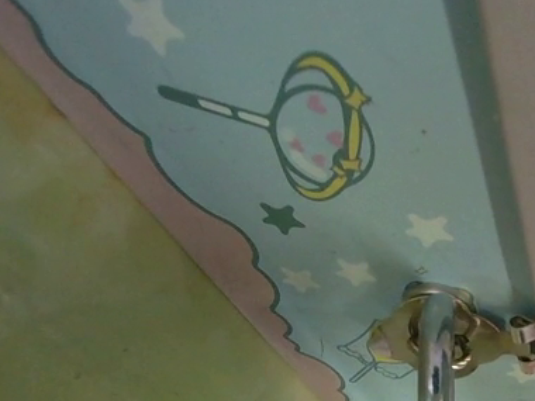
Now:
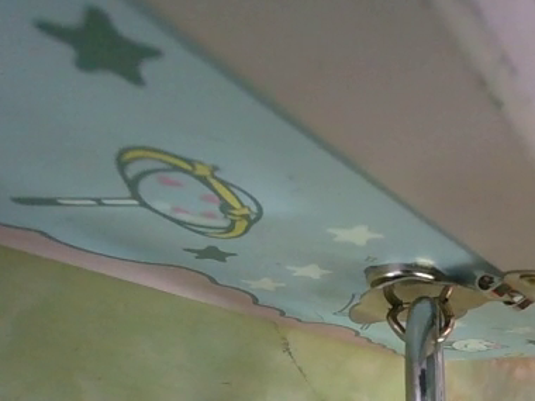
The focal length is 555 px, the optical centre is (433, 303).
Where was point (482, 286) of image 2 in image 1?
moved
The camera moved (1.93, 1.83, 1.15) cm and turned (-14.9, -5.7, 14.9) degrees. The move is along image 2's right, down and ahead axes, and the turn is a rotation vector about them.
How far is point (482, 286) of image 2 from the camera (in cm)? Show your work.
Match in image 1: it moved, so can't triangulate
Estimated depth ≈ 8.3 cm
